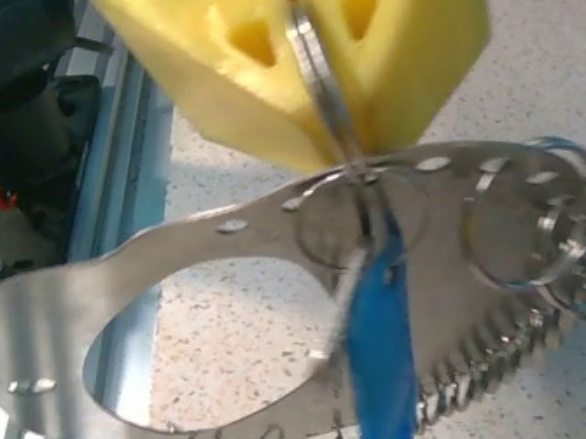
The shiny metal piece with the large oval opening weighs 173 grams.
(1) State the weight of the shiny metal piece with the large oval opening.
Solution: The shiny metal piece weighs 173 grams.
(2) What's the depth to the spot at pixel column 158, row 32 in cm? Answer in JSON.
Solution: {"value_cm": 8.6}
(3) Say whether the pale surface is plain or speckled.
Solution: speckled
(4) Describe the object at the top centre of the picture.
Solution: It is a yellow block with holes in it.
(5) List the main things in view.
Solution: yellow block, silver metal piece, blue strip, speckled surface
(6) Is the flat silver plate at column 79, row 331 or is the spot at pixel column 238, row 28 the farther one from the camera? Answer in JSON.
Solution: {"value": "flat silver plate at column 79, row 331"}
